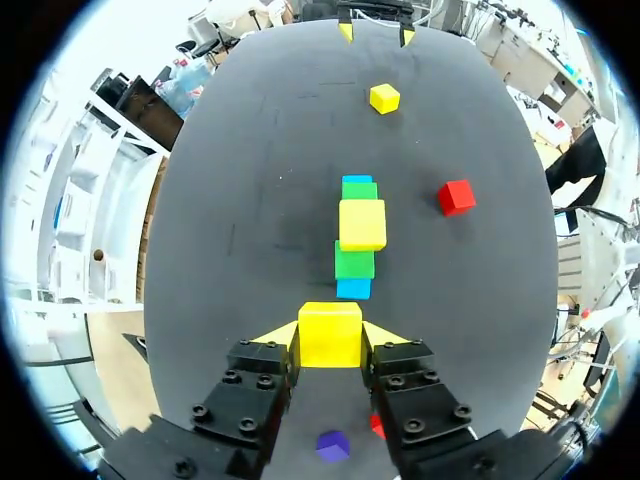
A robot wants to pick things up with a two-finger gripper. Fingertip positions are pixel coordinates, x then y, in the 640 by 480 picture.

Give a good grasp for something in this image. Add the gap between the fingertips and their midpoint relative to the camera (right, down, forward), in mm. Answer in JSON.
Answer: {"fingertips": [[446, 180], [459, 222]], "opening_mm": 53, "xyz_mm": [145, -51, 214]}

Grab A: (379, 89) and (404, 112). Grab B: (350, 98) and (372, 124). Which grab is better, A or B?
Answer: A

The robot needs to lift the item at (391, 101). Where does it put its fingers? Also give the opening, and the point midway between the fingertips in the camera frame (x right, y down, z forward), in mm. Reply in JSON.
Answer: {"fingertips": [[364, 90], [404, 116]], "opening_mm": 76, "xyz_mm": [78, -204, 245]}

